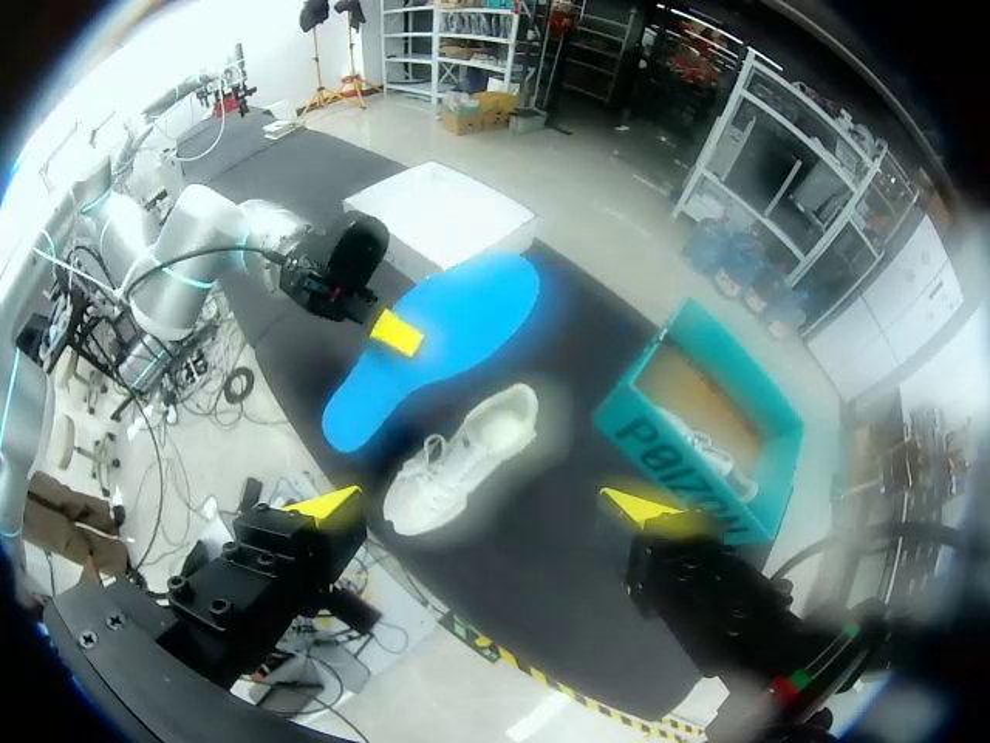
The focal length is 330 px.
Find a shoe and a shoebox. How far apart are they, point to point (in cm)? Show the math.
Shoe: at (435, 483), depth ~ 42.0 cm
Shoebox: at (692, 372), depth ~ 62.8 cm
Gap in the image plane ~ 55.3 cm
Depth gap = 62.8 - 42.0 = 20.8 cm
Straight-line distance = sqrt(gap in the image plane**2 + depth gap**2) = sqrt(55.3**2 + 20.8**2) = 59.1 cm
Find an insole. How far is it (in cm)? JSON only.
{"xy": [469, 308], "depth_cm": 25.5}
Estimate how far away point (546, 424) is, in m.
0.564
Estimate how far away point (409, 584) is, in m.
0.964
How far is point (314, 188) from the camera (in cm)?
85.0
